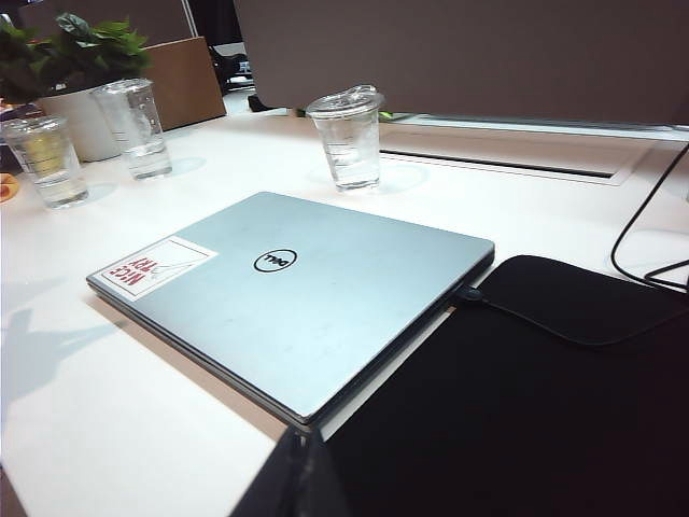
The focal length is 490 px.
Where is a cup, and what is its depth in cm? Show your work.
Pixel: (346, 115)
Opposite edges: (341, 93), (371, 185)
Apparent size = √((371 - 341)² + (185 - 93)²) = 97 px
Physical size ≈ 11.6 cm
Distance = focal length × physical size / apparent size = 490 × 11.6 / 97 = 58.6 cm
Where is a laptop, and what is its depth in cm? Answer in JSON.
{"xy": [291, 295], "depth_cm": 38.8}
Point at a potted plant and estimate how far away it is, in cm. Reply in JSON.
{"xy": [54, 70], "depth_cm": 90.0}
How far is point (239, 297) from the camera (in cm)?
40.0
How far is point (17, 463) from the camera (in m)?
0.30
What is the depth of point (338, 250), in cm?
44.3
